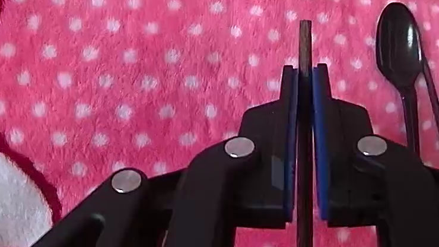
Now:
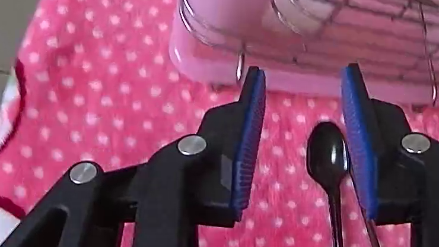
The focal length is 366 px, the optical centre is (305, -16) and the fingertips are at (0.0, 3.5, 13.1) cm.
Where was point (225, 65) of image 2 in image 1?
out of view
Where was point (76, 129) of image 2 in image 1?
[76, 14]
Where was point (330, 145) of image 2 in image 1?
[404, 31]
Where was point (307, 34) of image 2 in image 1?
out of view
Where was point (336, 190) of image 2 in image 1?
[412, 91]
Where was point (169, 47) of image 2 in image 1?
out of view
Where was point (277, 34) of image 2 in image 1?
out of view
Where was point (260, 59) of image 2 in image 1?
out of view
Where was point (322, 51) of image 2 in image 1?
out of view
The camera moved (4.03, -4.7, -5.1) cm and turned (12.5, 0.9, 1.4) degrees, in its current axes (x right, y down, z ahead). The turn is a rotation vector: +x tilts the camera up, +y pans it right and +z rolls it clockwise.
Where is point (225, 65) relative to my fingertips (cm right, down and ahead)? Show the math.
Match in image 1: out of view, so can't triangulate
Estimated depth ≈ 24.6 cm
Right of the camera ≈ -5.6 cm
Down from the camera ≈ 5.7 cm
From the fingertips = (right, down, depth) - fingertips = (-5.6, 5.7, 24.6) - (0.0, 3.5, 13.1) = (-5.6, 2.2, 11.5) cm
Would closing now pinch that exact spot? no
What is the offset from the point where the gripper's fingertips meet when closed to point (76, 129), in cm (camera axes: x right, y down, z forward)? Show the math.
Match in image 1: (76, 14)
Lens distortion: too large to triangulate
Estimated depth ≈ 19.8 cm
Right of the camera ≈ -15.5 cm
Down from the camera ≈ 9.8 cm
From the fingertips = (right, down, depth) - fingertips = (-15.5, 9.8, 19.8) - (0.0, 3.5, 13.1) = (-15.5, 6.3, 6.7) cm
Would closing now pinch that exact spot? no
